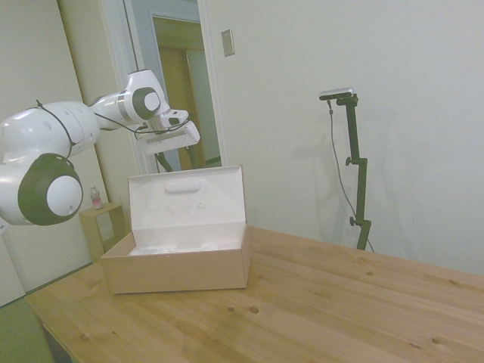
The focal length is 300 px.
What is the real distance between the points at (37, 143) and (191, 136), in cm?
46.8
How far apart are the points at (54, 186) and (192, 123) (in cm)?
51.3
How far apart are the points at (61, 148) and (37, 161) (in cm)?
7.5
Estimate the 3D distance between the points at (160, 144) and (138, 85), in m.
0.211
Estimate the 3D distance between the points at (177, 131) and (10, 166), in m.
0.494
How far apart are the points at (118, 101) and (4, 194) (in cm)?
40.1
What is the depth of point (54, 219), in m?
0.487
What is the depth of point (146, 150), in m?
0.983
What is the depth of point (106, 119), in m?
0.819
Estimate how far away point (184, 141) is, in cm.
94.6
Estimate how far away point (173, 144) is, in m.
0.957
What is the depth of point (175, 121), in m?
0.899
